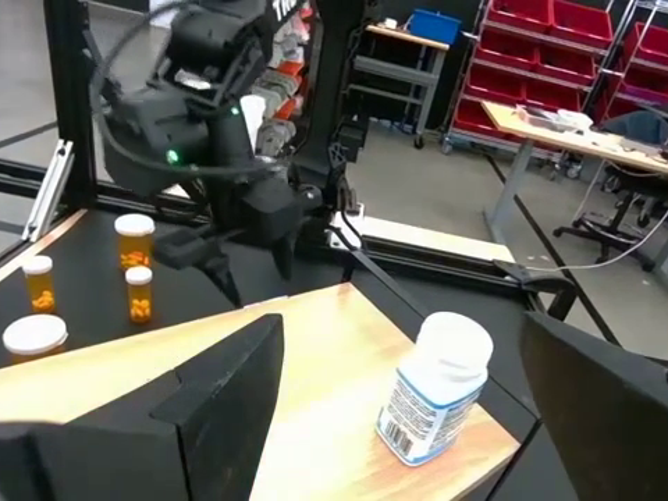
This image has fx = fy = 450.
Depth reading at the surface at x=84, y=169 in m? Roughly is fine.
~0.7 m
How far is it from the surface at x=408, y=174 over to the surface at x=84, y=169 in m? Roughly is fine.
~3.2 m
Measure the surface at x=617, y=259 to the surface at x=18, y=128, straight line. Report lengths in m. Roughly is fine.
~4.0 m
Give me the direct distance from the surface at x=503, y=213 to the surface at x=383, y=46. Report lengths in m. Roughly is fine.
~2.2 m
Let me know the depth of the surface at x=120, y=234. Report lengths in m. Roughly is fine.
~0.6 m
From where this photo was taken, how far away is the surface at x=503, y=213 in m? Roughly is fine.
~2.9 m
